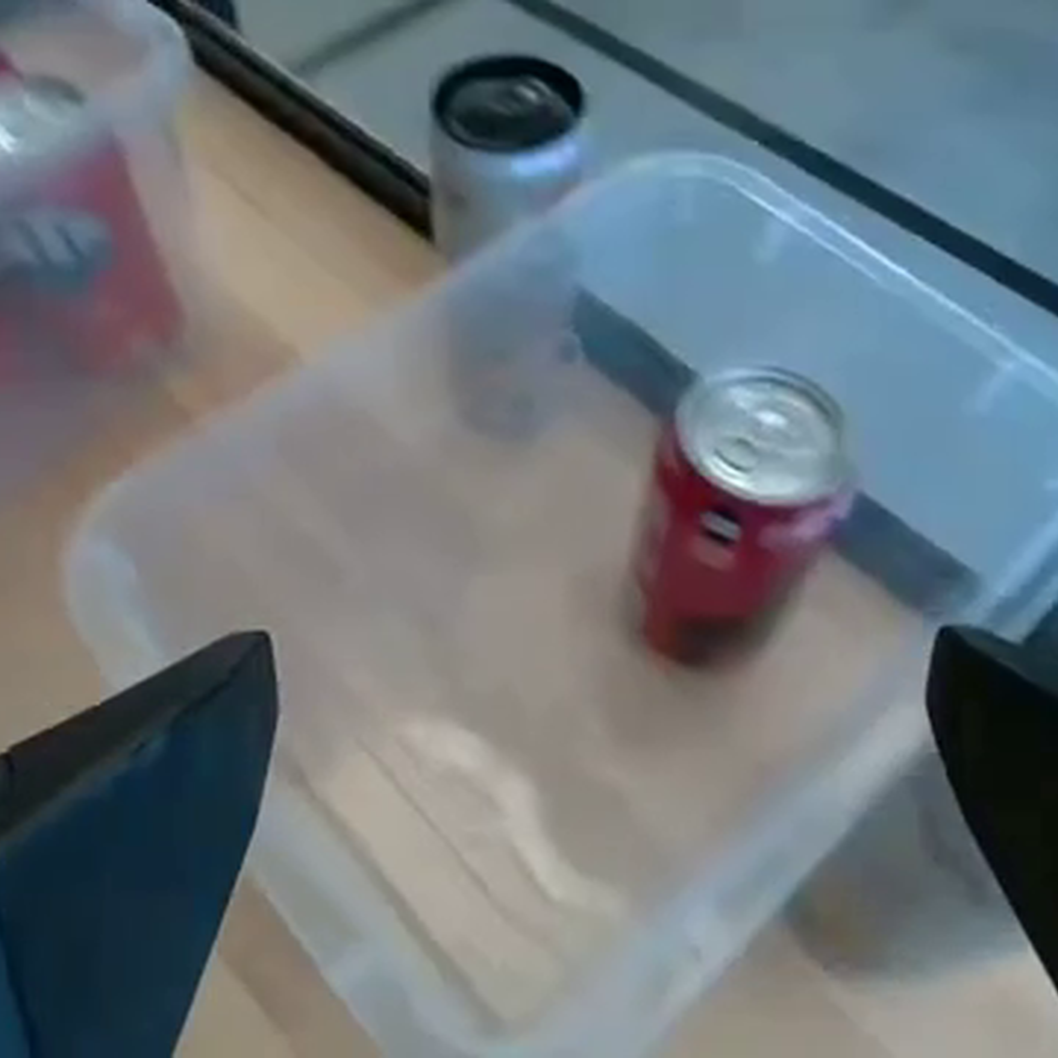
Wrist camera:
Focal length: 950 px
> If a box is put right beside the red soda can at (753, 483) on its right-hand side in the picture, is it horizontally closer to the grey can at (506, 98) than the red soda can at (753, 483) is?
no
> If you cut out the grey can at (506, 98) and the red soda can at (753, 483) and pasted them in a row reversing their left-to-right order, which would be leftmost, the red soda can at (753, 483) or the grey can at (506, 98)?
the red soda can
